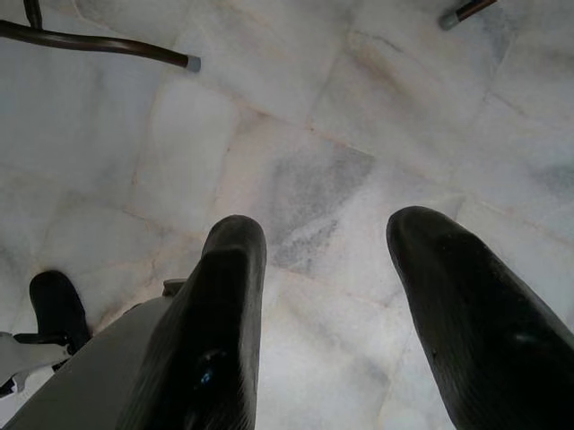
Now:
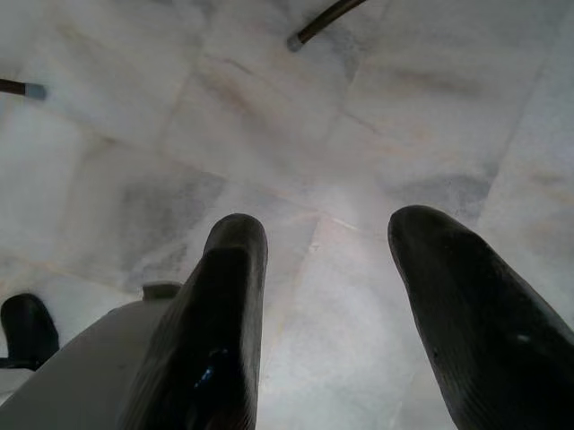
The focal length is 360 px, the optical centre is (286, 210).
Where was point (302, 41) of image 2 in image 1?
[460, 19]
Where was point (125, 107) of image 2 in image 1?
[277, 81]
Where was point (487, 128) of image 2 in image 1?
out of view
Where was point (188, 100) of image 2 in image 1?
[339, 77]
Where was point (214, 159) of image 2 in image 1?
[364, 137]
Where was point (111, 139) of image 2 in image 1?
[263, 113]
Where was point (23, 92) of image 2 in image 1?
[185, 64]
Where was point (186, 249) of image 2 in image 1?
[335, 225]
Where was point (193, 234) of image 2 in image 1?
[341, 210]
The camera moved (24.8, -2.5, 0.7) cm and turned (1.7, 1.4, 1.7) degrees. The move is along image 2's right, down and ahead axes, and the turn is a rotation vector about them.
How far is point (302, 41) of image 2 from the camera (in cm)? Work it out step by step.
In image 1: (460, 19)
Lens distortion: small
Without the rotation = (460, 19) rotated by (-1.7, -1.4, -1.7) degrees = (441, 30)
Parallax in x = 441 - 302 = 139 px
Pixels from centre = 441 - 286 = 155 px
Depth = (focal length * move right - pixels from centre * move ahead) / parallax = (360 * 24.8 - 155 * 0.7) / 139 = (8928 - 108.5) / 139 = 8819.5 / 139 = 63.4 cm
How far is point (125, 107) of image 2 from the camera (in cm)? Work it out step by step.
In image 1: (277, 81)
Lens distortion: small
Without the rotation = (277, 81) rotated by (-1.7, -1.4, -1.7) degrees = (265, 93)
Parallax in x = 265 - 125 = 140 px
Pixels from centre = 265 - 286 = -21 px
Depth = (focal length * move right - pixels from centre * move ahead) / parallax = (360 * 24.8 - (-21) * 0.7) / 140 = (8928 - (-14.7)) / 140 = 8942.7 / 140 = 63.9 cm
